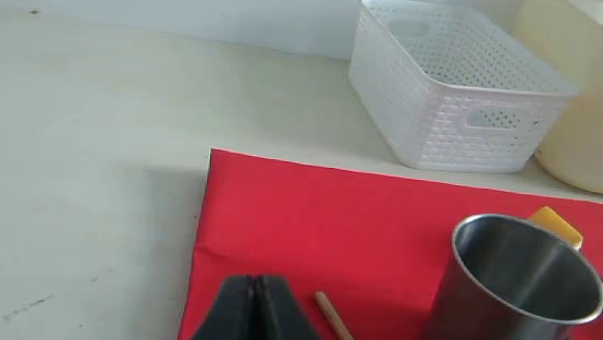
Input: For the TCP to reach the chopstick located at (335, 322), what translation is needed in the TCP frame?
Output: 4.9 cm to the right, 12.8 cm down, 17.3 cm forward
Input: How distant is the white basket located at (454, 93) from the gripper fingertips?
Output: 36.9 cm
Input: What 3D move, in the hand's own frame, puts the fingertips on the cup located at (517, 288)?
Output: 15.5 cm to the right, 10.5 cm down, 17.5 cm forward
